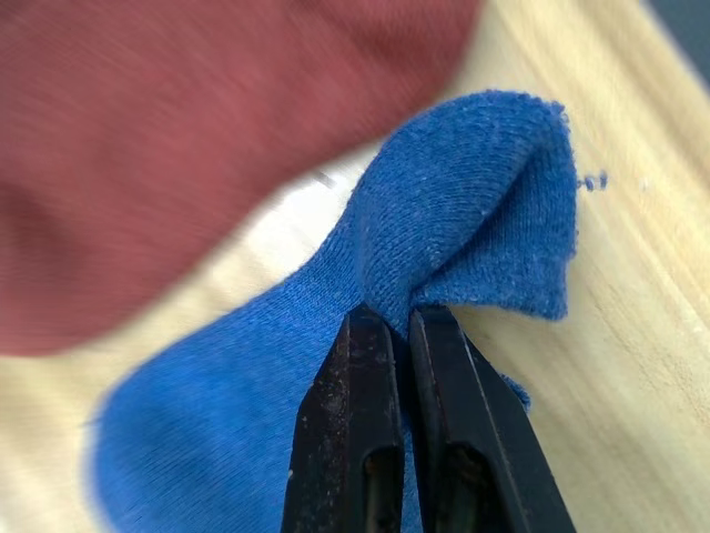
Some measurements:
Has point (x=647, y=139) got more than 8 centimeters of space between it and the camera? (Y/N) Y.
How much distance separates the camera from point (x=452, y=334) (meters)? 0.076 meters from the camera.
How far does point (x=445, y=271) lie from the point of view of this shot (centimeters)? Roughly 9.1 centimeters from the viewpoint.
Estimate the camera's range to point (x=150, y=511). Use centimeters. Point (x=150, y=511) sits about 12.1 centimeters away.
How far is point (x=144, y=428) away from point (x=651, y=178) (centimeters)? The distance is about 16.0 centimeters.
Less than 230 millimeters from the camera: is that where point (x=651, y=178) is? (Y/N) Y.
